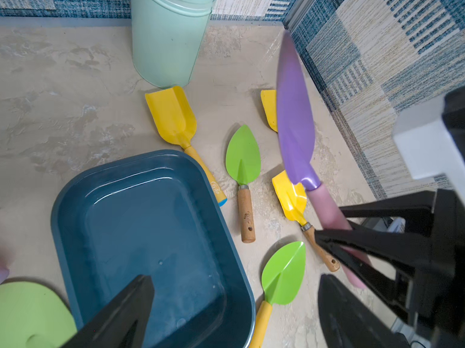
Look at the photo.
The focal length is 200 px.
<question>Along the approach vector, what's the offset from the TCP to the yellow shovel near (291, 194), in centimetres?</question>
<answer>Roughly 25.7 centimetres.</answer>
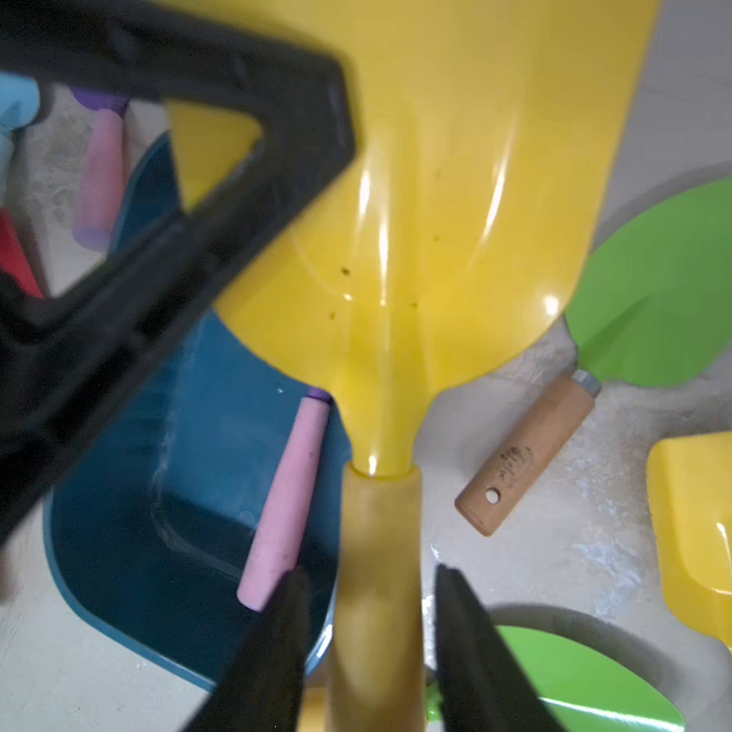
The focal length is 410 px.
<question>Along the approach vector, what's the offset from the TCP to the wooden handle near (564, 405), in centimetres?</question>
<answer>Roughly 10.8 centimetres.</answer>
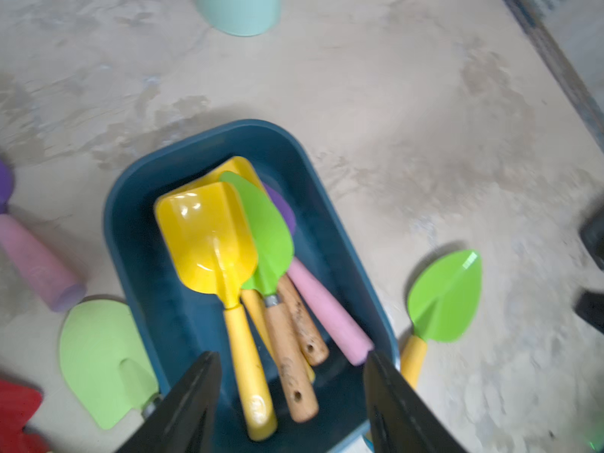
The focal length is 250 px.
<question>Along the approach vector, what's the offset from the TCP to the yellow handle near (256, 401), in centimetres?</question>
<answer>Roughly 5.8 centimetres.</answer>
